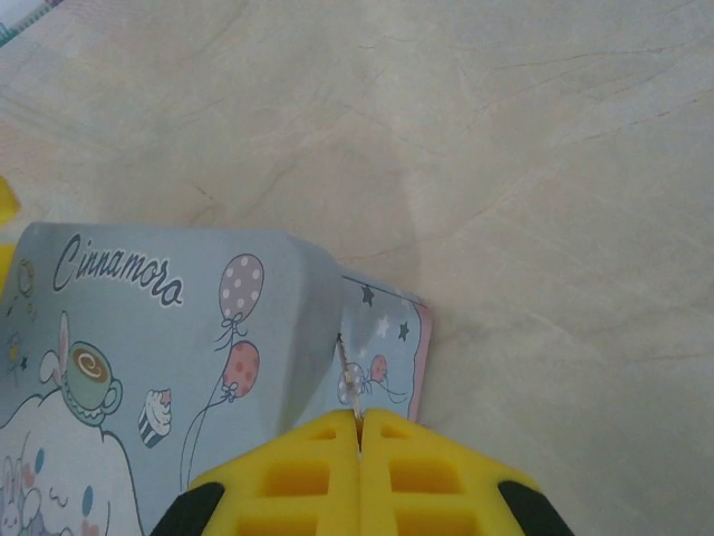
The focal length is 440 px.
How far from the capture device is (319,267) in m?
0.10

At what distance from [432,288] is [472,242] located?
2.3cm

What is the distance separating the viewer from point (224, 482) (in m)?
0.06

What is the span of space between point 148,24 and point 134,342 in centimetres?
31.4

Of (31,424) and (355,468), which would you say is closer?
(355,468)

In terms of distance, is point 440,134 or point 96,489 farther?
point 440,134

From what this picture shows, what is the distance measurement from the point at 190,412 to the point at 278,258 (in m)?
0.04

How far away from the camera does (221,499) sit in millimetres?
60

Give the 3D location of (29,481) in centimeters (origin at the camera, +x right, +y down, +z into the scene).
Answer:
(-10.8, 7.1, 14.6)

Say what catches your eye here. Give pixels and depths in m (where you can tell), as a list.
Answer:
- tin [166,335]: 0.119 m
- key [349,377]

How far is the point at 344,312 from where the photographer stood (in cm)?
11.2

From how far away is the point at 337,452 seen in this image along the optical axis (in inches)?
2.85

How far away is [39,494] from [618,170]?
217 millimetres

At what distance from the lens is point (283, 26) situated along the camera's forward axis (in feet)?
0.82

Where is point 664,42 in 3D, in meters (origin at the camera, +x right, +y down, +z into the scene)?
(0.104, -0.076, 0.145)

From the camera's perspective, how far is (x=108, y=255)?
144 mm

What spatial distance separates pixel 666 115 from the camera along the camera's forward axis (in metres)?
0.14

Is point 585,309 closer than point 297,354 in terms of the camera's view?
No
